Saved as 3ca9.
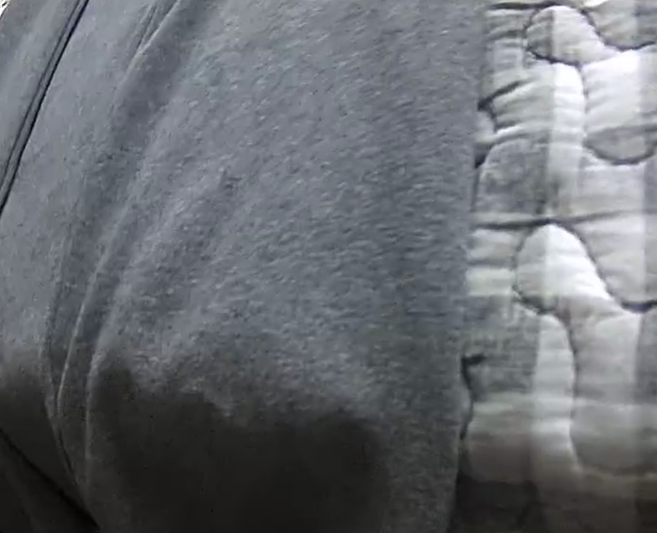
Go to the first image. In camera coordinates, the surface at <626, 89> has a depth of 113 mm.
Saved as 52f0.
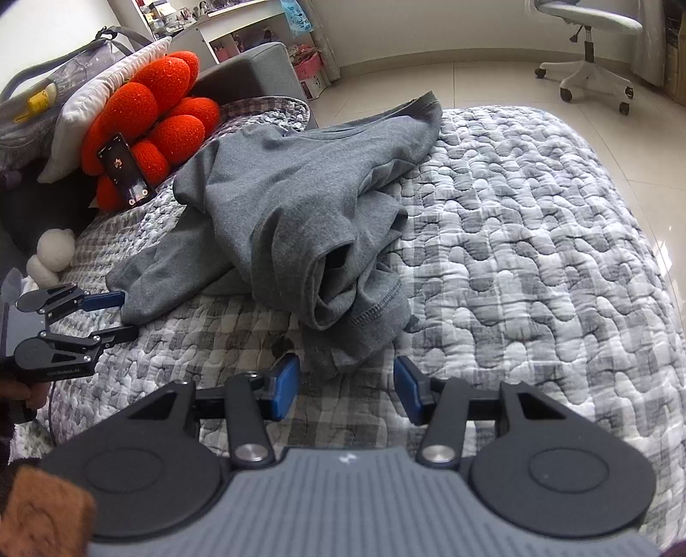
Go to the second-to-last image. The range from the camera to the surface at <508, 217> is 117 mm.
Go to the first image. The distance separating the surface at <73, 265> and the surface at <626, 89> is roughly 145 mm.
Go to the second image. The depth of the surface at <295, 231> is 134 mm.
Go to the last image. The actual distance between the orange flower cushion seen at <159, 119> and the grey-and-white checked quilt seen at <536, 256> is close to 757 mm.
